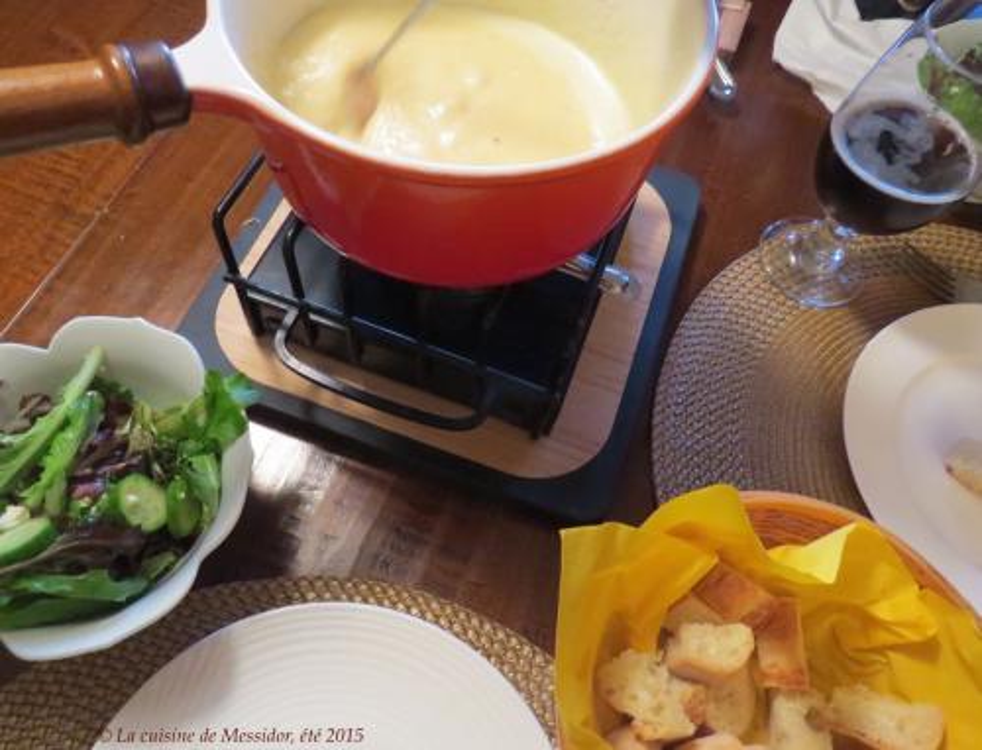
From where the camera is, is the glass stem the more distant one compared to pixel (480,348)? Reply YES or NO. YES.
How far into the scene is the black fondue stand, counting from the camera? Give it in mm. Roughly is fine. Approximately 672 mm.
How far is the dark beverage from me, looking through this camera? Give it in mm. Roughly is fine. Approximately 708 mm.
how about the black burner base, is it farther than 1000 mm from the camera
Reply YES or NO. NO.
